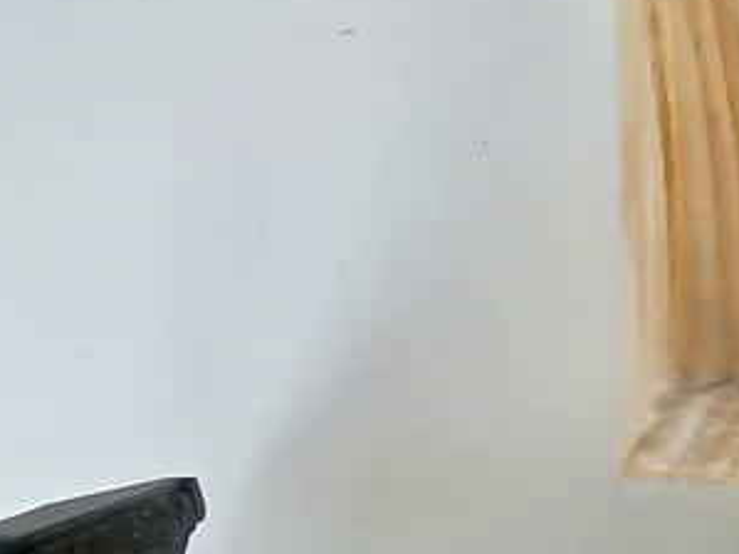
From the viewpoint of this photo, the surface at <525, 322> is 113 millimeters away.
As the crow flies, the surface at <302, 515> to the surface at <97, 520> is 32 millimeters.
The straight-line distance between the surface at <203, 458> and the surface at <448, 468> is 36 millimeters.
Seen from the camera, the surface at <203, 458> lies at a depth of 111 millimeters.
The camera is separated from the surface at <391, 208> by 130 millimeters.
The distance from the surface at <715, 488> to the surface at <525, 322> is 37 millimeters.
